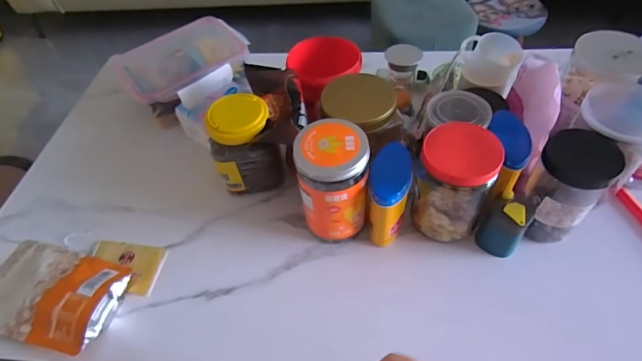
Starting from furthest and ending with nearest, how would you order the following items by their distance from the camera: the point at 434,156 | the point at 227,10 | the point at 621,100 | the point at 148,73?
the point at 227,10 → the point at 148,73 → the point at 621,100 → the point at 434,156

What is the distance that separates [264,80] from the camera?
0.611m

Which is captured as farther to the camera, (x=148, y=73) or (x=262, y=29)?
(x=262, y=29)

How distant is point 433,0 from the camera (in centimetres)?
120.4

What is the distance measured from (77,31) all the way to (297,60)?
1.833 m

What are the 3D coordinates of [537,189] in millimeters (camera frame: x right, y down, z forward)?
(299, 12, 528)

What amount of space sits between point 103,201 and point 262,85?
1.156 feet

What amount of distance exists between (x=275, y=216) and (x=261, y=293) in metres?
0.127

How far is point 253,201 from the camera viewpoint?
2.143ft

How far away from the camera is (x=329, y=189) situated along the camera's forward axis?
1.612 feet

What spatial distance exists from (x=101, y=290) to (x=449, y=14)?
3.894 ft

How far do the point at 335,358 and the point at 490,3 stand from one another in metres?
1.381

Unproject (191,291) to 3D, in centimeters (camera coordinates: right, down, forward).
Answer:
(-19.5, 16.6, 57.4)

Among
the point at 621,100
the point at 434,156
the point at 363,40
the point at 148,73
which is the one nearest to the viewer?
the point at 434,156

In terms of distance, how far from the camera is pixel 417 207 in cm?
56.5

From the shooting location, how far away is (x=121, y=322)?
532 millimetres

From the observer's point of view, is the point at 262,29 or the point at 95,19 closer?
the point at 262,29

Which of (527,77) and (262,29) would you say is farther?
(262,29)

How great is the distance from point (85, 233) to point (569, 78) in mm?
813

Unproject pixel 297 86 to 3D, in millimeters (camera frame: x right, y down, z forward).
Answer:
(-37, -146, 597)

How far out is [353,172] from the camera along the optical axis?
471mm

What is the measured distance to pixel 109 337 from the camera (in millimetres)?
518

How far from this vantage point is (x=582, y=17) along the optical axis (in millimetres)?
1656
